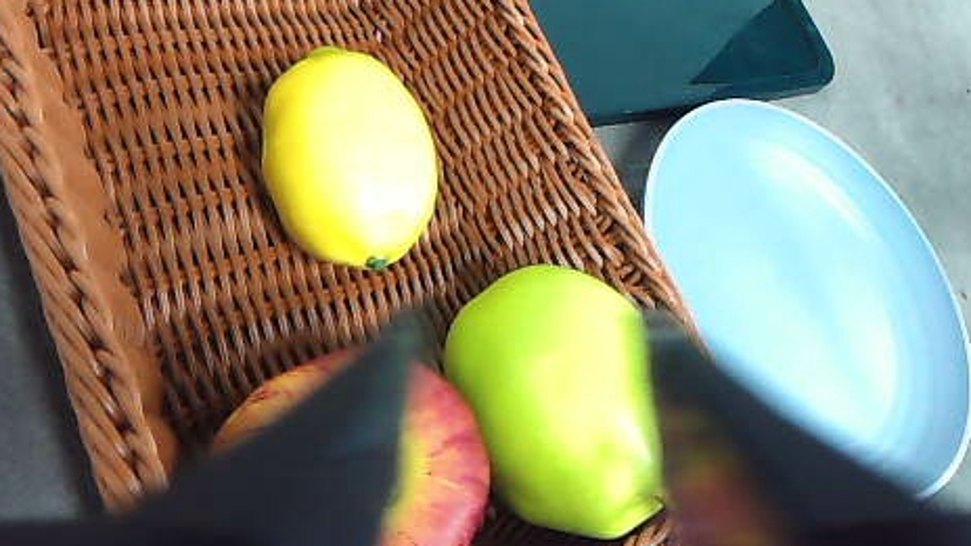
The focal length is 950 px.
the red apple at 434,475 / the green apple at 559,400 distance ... 2 inches
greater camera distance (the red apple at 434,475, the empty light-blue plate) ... the empty light-blue plate
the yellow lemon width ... 2 inches
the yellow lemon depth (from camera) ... 12 inches
